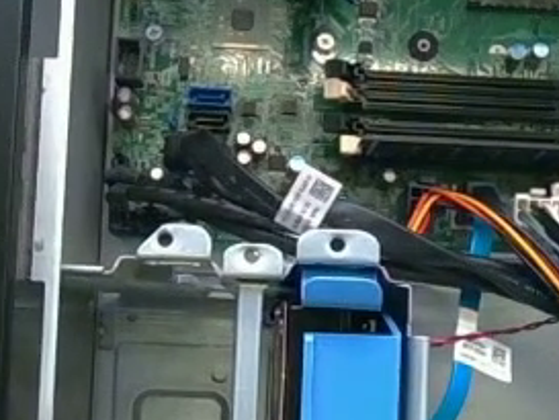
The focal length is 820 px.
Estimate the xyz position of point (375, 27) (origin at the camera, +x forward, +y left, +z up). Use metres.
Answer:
(0.327, -0.038, 0.072)

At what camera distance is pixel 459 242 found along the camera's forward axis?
0.30 m

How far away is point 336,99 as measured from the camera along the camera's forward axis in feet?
1.00

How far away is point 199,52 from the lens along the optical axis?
12.75 inches

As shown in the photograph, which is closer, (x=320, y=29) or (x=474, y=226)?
(x=474, y=226)

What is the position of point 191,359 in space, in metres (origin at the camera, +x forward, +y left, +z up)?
(0.323, 0.035, -0.060)

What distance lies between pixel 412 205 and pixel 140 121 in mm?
109

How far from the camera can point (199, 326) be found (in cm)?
32.4

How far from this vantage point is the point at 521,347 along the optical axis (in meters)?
0.33

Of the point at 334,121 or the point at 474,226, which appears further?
the point at 334,121

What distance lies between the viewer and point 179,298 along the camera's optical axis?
12.51 inches

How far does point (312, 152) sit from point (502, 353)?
0.349 feet

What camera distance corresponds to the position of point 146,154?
1.037ft

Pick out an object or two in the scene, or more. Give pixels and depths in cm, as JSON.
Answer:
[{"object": "disk", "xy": [351, 390], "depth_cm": 16.4}]

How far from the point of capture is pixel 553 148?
291 mm

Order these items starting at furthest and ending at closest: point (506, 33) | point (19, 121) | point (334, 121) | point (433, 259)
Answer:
point (506, 33), point (334, 121), point (433, 259), point (19, 121)

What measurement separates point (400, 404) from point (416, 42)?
7.50 inches

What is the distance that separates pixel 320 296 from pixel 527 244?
0.12 metres
